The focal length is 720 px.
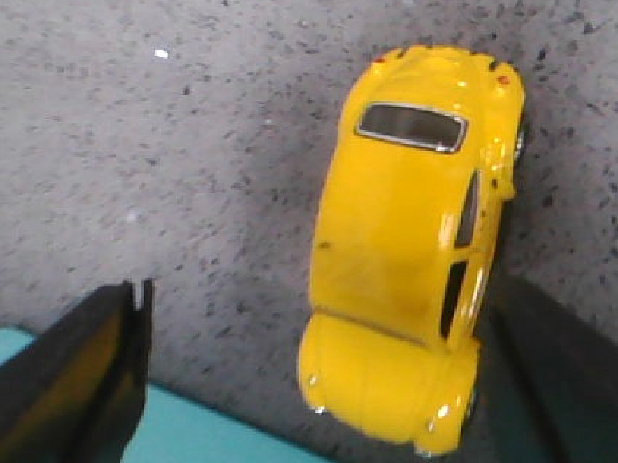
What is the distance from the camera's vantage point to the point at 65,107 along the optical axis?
261 millimetres

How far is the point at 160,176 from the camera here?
0.804 feet

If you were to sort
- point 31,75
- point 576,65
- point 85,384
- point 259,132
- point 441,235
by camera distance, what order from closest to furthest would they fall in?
point 85,384 → point 441,235 → point 576,65 → point 259,132 → point 31,75

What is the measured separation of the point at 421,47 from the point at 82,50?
129mm

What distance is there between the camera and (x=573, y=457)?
0.087 metres

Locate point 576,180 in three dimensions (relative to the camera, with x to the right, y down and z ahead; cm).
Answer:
(6.9, -1.3, 18.7)

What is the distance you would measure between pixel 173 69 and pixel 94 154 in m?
0.046

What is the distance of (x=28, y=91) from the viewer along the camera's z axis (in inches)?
10.54

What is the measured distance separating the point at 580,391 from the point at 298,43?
0.156 metres

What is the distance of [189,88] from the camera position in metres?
0.236

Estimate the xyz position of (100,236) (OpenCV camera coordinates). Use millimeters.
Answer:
(-75, 2, 260)

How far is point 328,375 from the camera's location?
191 mm

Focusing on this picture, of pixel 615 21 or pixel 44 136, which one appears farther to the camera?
pixel 44 136

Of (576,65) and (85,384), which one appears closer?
(85,384)

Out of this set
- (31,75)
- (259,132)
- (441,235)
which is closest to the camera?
(441,235)

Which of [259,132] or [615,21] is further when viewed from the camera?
[259,132]

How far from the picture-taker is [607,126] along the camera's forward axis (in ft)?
0.597

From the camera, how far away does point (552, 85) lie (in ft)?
0.610

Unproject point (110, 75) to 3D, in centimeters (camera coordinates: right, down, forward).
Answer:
(-7.0, -5.5, 25.0)

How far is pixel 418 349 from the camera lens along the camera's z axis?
0.584ft

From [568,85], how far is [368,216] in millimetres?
65

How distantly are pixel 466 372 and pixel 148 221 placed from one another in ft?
0.400

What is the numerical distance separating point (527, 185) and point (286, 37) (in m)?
0.085
